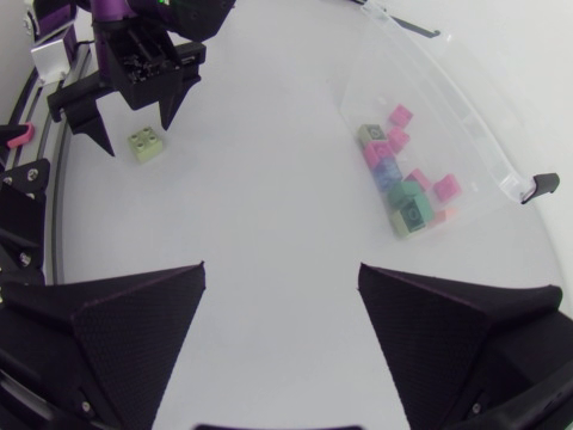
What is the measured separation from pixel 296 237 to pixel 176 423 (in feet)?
0.731

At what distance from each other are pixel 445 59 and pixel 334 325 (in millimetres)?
418

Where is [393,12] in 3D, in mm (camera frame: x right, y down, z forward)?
(145, -269, 268)

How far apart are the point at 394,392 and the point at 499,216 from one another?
37.8 cm

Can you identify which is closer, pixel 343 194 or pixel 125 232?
pixel 125 232

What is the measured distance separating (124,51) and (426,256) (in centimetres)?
38.2

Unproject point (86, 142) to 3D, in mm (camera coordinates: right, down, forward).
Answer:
(-252, -88, 266)

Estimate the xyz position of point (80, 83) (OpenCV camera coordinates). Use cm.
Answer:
(-18.2, -11.3, 16.6)

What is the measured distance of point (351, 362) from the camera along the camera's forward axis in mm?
235

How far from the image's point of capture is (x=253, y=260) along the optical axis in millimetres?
260

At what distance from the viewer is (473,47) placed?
0.507m

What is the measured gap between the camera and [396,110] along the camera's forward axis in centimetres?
27.2

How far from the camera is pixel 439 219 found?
245 mm

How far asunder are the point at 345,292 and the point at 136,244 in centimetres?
21.4

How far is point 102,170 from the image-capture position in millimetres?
257

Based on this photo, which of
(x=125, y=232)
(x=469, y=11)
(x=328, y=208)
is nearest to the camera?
(x=125, y=232)

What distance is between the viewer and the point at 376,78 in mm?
291

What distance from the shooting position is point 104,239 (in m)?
0.228

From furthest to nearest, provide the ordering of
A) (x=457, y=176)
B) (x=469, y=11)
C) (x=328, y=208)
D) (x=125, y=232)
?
(x=469, y=11)
(x=328, y=208)
(x=125, y=232)
(x=457, y=176)

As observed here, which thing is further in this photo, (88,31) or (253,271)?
(88,31)

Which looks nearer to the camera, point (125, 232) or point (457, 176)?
point (457, 176)

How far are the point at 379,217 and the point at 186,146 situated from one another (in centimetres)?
24.6

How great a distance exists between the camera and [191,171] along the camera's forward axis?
286 millimetres
